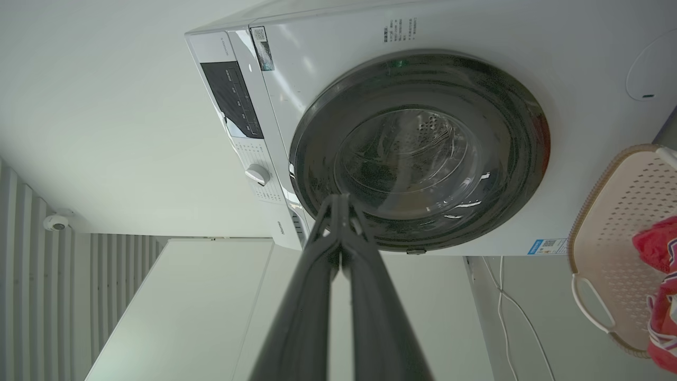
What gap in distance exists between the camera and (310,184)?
55.1cm

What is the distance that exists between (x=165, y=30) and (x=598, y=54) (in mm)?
1201

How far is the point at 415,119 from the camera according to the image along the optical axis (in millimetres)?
495

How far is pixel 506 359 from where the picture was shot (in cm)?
109.3

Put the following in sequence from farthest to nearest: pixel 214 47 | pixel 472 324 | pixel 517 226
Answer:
pixel 472 324 → pixel 517 226 → pixel 214 47

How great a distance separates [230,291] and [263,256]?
0.821 feet

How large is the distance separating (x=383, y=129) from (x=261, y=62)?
0.251 metres

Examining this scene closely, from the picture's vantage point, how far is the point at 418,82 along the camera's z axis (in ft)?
1.279

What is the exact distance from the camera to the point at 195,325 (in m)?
1.287

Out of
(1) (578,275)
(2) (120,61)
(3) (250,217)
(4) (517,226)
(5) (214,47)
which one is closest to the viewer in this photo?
(5) (214,47)

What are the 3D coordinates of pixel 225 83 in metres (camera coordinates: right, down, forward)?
(-0.202, -0.187, 0.467)

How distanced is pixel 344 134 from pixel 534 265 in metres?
0.897

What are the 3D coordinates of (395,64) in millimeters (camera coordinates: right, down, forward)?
(82, -175, 371)

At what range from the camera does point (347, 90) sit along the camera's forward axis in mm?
401

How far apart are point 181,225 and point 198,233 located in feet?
0.357

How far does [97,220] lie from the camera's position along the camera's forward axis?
68.04 inches

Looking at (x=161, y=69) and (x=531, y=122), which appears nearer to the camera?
(x=531, y=122)

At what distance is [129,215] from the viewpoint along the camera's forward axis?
164.5 cm

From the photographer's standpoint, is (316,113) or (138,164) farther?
(138,164)

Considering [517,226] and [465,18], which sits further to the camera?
[517,226]

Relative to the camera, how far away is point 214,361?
115.8cm

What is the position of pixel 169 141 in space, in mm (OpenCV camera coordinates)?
(-800, -218, 1232)

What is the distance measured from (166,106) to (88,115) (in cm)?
42.9
